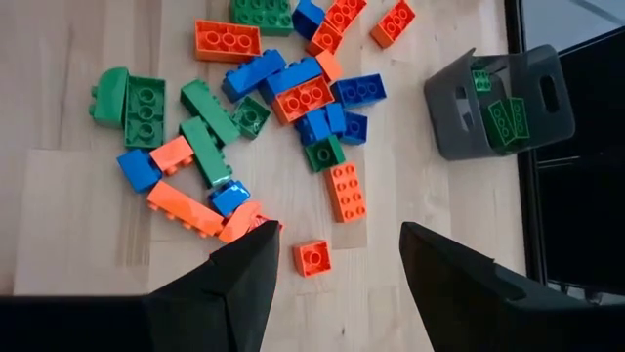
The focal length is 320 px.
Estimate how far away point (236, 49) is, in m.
0.326
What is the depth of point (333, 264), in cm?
36.2
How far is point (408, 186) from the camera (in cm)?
42.1
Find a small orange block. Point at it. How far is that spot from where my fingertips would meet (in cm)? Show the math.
Where the fingertips would meet: pixel (344, 231), depth: about 10.9 cm
Small orange block: pixel (312, 256), depth: about 33.7 cm
Forward = object depth - fingertip depth = 33.7 - 10.9 = 22.8 cm
Right of the fingertips: about -1.2 cm
Down from the fingertips: about 6.6 cm
Straight-line distance = sqrt(forward^2 + right^2 + down^2) = sqrt(22.8^2 + (-1.2)^2 + 6.6^2) = 23.8 cm
